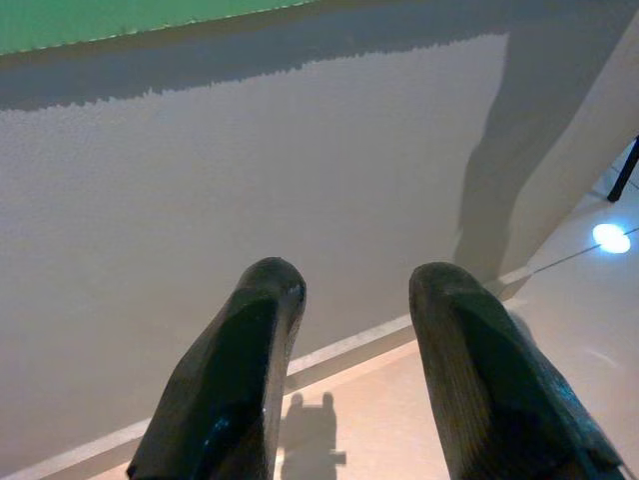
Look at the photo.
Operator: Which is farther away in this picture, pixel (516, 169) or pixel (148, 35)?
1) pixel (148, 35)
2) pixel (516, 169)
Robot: 2
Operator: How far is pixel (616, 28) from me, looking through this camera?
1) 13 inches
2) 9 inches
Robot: 1
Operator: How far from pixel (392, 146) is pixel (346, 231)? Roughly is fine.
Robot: 4 inches
